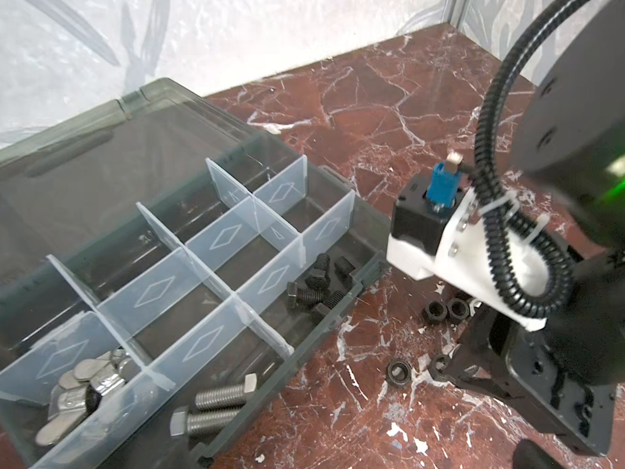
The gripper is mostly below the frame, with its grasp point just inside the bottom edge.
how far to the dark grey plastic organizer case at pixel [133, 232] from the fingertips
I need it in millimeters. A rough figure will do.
296 mm
